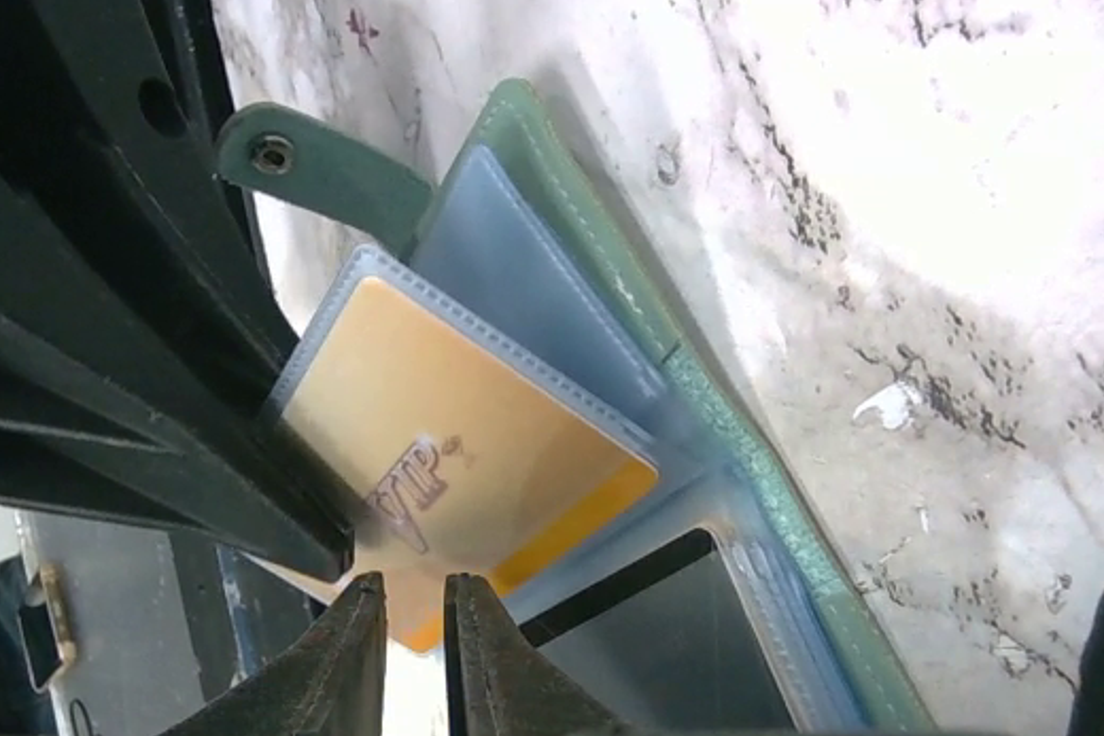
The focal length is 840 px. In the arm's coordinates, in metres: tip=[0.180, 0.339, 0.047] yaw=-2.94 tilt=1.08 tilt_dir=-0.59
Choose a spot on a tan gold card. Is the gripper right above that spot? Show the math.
Tan gold card: pixel (485, 469)
Where the gripper would land: (546, 562)
Error right in the picture ≈ 0.012 m (measured in the arm's xy plane; from this camera angle, the point appears left of the landing spot)
Error up in the picture ≈ 0.024 m
Picture right, in the arm's axes = (cos(yaw), sin(yaw)) = (cos(-2.94), sin(-2.94)) = (-0.980, -0.200)
Picture up, in the arm's axes = (-sin(yaw), cos(yaw)) = (0.200, -0.980)
Move = error right × picture right + error up × picture up = 0.012 × (-0.980, -0.200) + 0.024 × (0.200, -0.980) = (-0.007, -0.026) m
Goal = tip + move = (0.180, 0.339) + (-0.007, -0.026) = (0.173, 0.313) m
Length of the move = √((-0.007)² + (-0.026)²) = 0.027 m
Lined up (within 0.02 m)? 0.027 ≥ 0.02, so no
